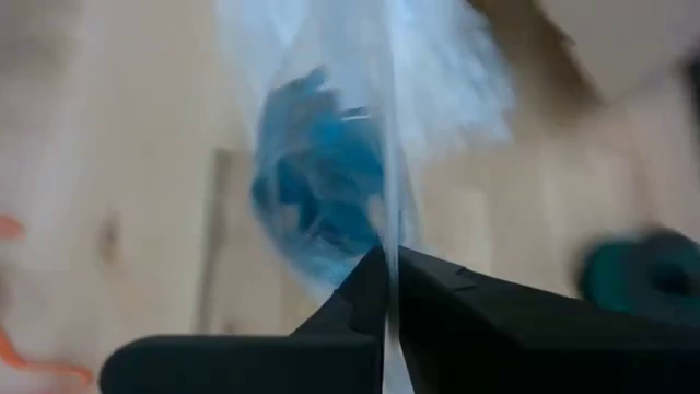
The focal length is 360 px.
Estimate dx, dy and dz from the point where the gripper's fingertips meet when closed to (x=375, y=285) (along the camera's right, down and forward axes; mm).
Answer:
(-6, 0, -33)

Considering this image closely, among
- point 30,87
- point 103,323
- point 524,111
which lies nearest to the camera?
point 103,323

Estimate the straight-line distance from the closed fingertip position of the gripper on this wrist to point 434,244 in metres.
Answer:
0.121

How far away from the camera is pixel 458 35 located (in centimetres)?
26.3

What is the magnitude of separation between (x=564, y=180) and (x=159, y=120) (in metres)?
0.274

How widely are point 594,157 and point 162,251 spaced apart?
11.71 inches

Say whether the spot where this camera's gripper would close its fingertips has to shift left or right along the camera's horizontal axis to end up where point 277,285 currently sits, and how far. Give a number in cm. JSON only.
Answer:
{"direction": "left", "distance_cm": 5.4}

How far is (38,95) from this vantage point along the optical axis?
210 mm

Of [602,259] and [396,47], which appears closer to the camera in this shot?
[602,259]

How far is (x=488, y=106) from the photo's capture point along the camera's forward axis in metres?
0.253

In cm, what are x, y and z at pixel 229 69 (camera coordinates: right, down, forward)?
(-8.1, -8.5, 23.2)

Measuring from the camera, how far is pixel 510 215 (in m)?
0.236

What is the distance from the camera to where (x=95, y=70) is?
219 millimetres

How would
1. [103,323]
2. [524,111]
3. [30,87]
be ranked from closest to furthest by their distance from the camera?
1. [103,323]
2. [30,87]
3. [524,111]

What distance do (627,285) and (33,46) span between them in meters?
0.381

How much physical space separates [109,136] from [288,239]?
12.6 cm

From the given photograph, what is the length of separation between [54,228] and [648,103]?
419 millimetres

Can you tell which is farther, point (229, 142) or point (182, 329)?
point (229, 142)

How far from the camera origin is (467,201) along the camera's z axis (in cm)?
23.4

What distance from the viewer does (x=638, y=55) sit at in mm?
249

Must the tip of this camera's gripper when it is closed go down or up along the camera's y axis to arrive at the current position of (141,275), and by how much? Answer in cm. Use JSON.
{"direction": "down", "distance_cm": 2.4}

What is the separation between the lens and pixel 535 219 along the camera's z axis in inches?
9.37

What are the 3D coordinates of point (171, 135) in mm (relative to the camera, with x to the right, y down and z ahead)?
(-111, -39, 216)

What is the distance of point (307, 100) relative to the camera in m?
0.230

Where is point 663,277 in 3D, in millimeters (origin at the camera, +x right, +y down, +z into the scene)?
(182, 46, 205)

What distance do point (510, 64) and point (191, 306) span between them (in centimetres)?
27.3

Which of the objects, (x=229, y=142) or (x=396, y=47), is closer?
(x=229, y=142)
